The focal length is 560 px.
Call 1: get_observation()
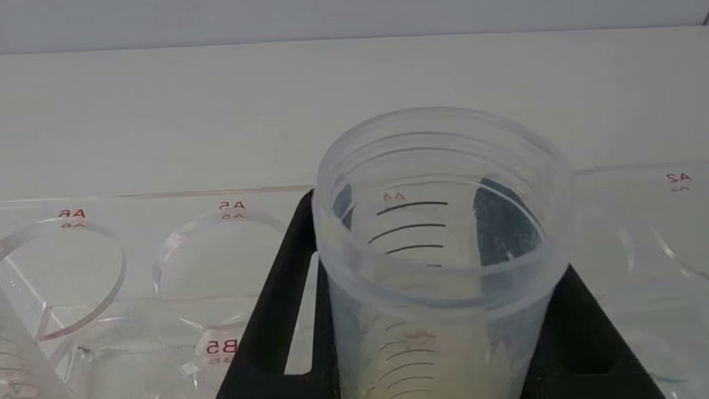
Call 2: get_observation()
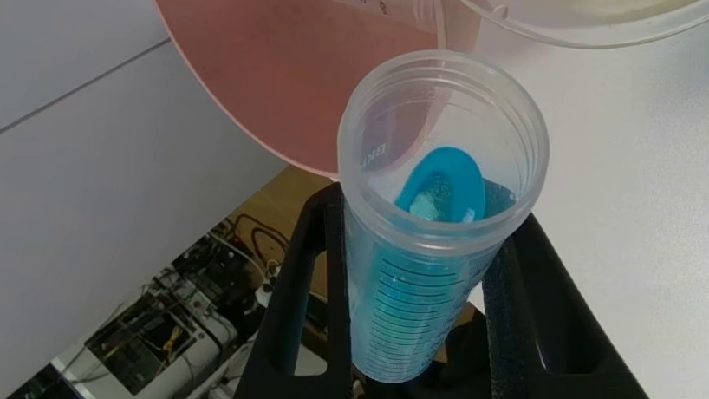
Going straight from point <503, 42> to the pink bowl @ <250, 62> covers 116 millimeters.
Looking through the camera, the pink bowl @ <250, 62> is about 267 millimeters away.
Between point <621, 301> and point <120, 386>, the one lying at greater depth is point <120, 386>.
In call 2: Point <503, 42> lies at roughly 243 millimeters from the camera.
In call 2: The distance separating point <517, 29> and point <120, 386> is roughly 2713 millimeters.
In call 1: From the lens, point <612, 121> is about 267 millimeters away.
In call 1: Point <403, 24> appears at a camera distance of 306 millimeters.
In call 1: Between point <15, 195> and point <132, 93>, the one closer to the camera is point <15, 195>.
